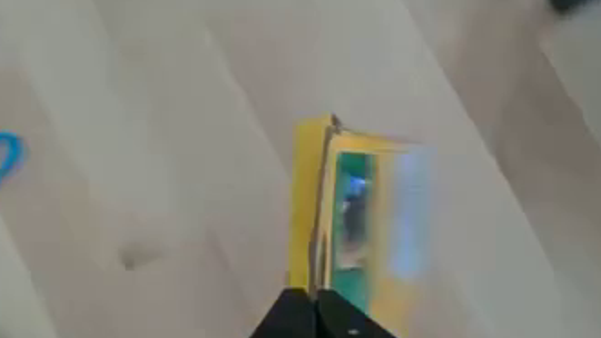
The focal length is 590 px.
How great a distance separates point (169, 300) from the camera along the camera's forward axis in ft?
0.943

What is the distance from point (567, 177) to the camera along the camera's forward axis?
0.295 m

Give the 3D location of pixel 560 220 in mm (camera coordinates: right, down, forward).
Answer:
(125, 26, 292)

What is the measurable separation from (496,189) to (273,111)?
4.59 inches

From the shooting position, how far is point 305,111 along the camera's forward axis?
301 mm

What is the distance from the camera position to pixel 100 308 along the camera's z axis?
287 mm

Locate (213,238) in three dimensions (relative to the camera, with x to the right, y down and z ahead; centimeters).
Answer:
(-4.4, 3.5, 29.2)

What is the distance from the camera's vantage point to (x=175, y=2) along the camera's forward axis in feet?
1.018

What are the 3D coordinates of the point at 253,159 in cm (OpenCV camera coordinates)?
(-2.4, -0.5, 29.8)

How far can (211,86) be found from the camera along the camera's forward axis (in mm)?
303

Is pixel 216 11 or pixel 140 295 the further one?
pixel 216 11

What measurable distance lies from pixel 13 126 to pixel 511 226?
25.8 cm

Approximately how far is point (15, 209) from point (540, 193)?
0.867 feet

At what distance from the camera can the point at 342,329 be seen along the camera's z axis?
0.085 meters

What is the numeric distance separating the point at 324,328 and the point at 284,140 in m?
0.216

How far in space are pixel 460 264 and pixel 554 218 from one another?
0.050 m

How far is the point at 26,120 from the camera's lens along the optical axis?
0.990ft

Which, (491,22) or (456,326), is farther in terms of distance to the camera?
(491,22)

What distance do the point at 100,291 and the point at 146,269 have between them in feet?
0.085

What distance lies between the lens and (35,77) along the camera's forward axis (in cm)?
30.5
